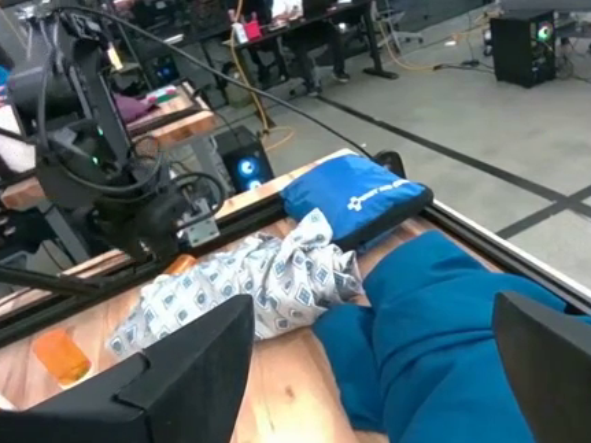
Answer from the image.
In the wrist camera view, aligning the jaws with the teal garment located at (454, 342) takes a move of 8cm right and 14cm down.
